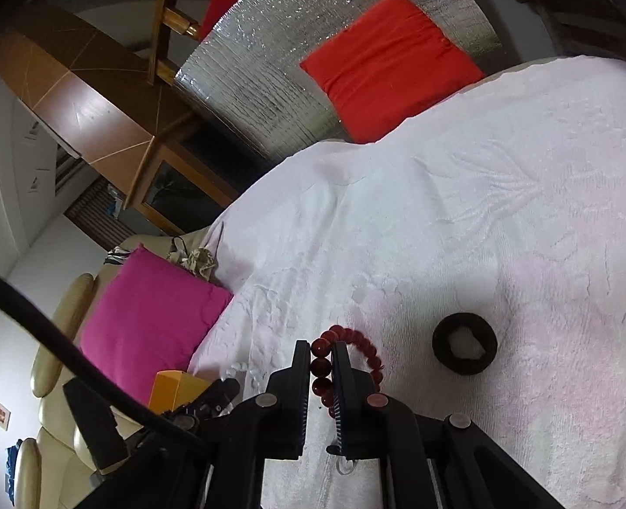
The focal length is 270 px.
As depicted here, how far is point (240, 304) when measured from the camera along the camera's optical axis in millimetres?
493

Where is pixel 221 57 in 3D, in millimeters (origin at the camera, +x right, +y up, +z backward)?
(-307, 675, -688)

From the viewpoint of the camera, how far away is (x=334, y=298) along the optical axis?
29.2 cm

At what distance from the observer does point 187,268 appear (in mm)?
664

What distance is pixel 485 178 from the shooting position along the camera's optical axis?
0.737 ft

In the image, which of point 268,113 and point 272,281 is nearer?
point 272,281

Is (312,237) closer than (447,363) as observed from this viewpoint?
No

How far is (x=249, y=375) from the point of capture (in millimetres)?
311

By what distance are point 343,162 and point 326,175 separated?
0.167 feet

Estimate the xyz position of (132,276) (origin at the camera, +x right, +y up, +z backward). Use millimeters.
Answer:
(-467, -47, -579)

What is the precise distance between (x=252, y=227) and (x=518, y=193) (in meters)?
0.516

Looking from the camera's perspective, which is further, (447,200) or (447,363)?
(447,200)

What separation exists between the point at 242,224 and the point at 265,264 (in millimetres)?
136

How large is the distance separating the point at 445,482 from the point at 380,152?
0.492 m

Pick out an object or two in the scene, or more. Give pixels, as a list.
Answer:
- dark hair tie [464, 349]
- red bead bracelet [359, 346]

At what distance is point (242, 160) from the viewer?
0.979 metres

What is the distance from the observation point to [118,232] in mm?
3742

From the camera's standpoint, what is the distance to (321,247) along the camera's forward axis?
1.267 ft
